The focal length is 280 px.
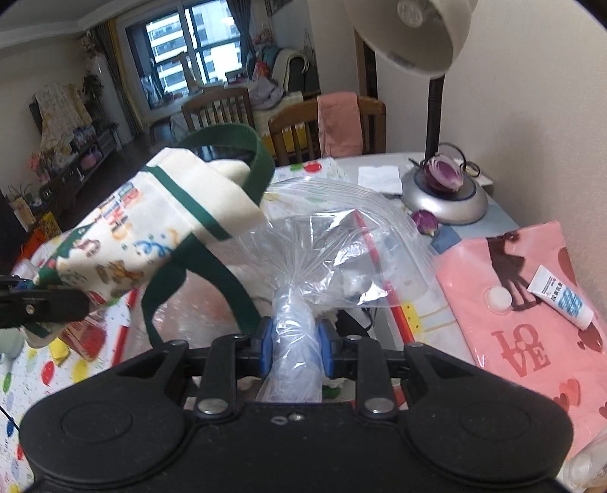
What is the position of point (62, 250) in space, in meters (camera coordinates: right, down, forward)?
(-0.130, -0.005, 0.114)

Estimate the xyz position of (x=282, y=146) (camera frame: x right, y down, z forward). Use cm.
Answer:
(-5.9, -39.7, 94.7)

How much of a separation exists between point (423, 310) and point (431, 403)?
0.962 feet

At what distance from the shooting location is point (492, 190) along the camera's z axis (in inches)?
19.29

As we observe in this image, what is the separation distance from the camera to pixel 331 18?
1.340 metres

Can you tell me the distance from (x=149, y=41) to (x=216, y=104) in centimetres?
342.8

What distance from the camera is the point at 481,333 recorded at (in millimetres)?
269

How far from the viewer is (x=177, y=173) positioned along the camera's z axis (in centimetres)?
14.2

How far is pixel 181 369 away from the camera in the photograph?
81 mm

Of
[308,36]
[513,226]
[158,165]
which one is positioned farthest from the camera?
[308,36]

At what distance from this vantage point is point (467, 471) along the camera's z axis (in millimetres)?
34

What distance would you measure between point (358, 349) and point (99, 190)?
3551 millimetres

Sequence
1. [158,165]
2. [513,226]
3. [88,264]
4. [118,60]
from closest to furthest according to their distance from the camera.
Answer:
[88,264]
[158,165]
[513,226]
[118,60]

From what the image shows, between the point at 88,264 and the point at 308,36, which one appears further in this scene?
the point at 308,36

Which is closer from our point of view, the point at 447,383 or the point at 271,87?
the point at 447,383

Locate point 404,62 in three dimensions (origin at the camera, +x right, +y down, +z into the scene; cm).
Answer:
(12.2, -22.8, 25.4)

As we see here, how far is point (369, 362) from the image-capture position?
8.3 cm

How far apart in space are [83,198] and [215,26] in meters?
3.198

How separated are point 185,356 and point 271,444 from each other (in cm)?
5.1

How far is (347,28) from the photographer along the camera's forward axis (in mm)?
1396

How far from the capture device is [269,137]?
68.35 inches

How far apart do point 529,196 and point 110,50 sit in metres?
5.143

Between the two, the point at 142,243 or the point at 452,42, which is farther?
the point at 452,42
